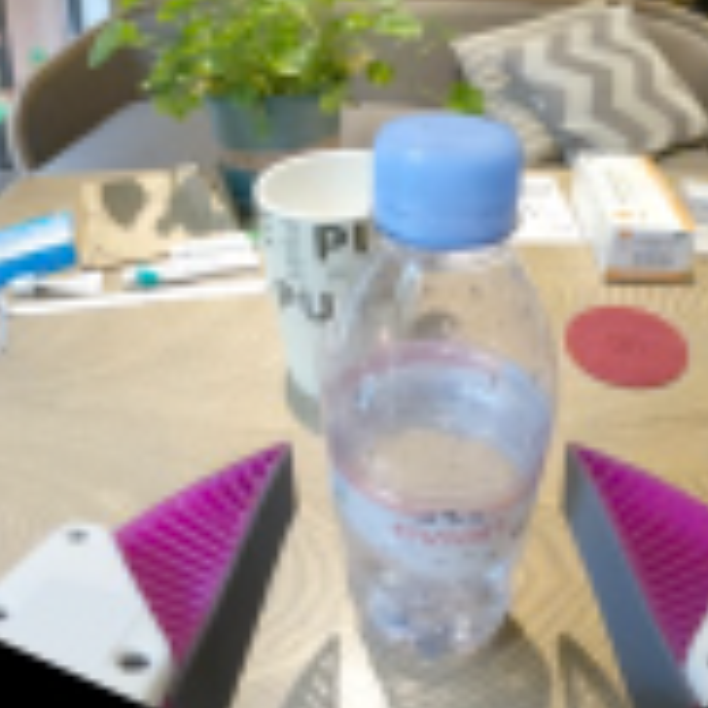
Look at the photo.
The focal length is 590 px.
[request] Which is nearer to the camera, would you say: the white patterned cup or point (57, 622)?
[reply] point (57, 622)
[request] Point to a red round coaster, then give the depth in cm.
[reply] (629, 343), 38.5 cm
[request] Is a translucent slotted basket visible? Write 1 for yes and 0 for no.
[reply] 0
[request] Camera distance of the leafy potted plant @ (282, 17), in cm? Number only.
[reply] 44.1
